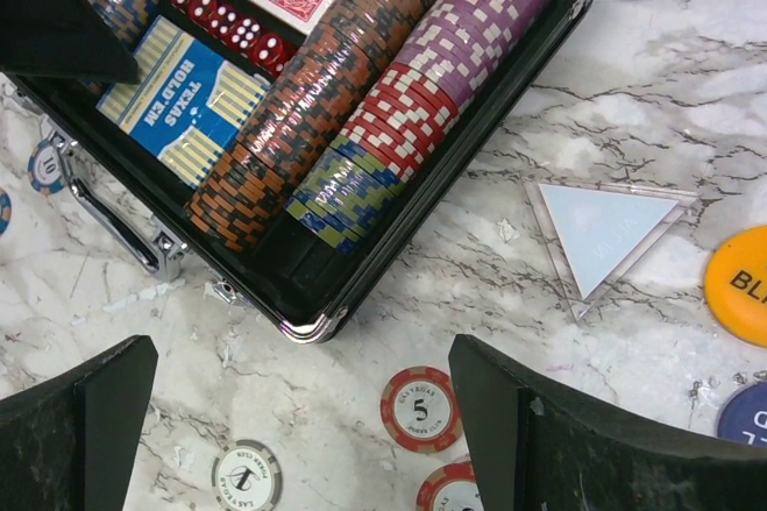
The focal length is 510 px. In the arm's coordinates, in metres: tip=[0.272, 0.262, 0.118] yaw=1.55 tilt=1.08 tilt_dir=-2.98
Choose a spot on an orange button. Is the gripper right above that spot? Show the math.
Orange button: at (759, 270)
Spot straight below the gripper: (385, 357)
Offset right in the picture ≈ 0.153 m
Offset up in the picture ≈ 0.030 m
Picture right, in the arm's axes = (cos(yaw), sin(yaw)) = (cos(1.55), sin(1.55)) = (0.021, 1.000)
Picture up, in the arm's axes = (-sin(yaw), cos(yaw)) = (-1.000, 0.021)
Move = offset right × picture right + offset up × picture up = 0.153 × (0.021, 1.000) + 0.030 × (-1.000, 0.021) = (-0.027, 0.154) m
Goal = tip + move = (0.272, 0.262) + (-0.027, 0.154) = (0.245, 0.416) m
Distance to move = √((-0.027)² + 0.154²) = 0.156 m
Lined up (within 0.02 m)? 0.156 ≥ 0.02, so no
